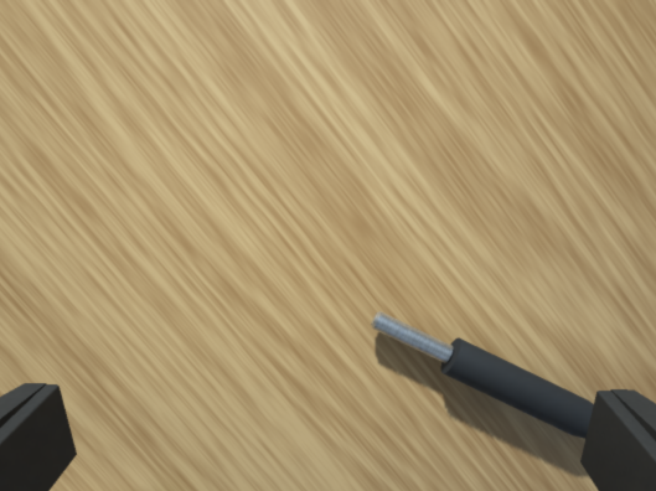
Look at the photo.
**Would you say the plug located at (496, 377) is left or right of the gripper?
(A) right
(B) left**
A

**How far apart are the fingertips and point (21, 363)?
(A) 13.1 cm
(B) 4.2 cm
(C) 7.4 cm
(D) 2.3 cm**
C

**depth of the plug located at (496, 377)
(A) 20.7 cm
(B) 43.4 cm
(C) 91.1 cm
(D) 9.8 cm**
D

